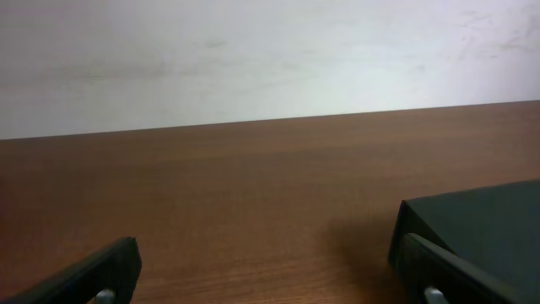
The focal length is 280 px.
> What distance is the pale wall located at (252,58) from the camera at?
57.8 cm
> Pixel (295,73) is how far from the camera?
60.3 cm
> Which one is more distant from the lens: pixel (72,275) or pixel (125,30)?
pixel (125,30)
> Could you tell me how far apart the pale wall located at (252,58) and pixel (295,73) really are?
10.0 cm
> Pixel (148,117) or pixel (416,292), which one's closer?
pixel (416,292)
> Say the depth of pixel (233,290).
26.8 cm
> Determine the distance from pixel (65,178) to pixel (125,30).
29.6 cm
